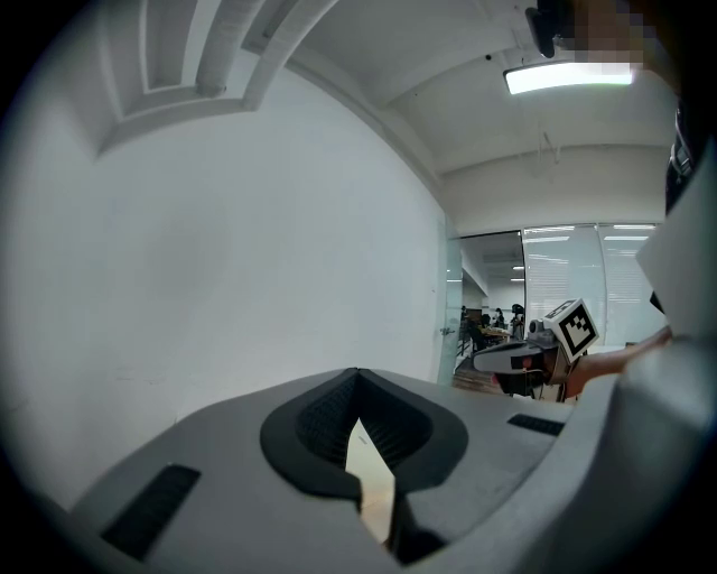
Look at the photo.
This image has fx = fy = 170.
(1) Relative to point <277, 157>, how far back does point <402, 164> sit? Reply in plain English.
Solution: Roughly 0.76 m farther from the camera.
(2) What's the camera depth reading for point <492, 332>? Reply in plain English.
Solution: Roughly 3.44 m.
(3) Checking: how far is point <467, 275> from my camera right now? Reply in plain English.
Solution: Estimated at 4.19 m.
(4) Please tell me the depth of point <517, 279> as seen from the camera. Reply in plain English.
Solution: Point <517, 279> sits about 5.24 m away.
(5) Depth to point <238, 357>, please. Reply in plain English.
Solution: 0.52 m from the camera.
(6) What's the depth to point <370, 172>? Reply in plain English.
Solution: Somewhere near 1.04 m.
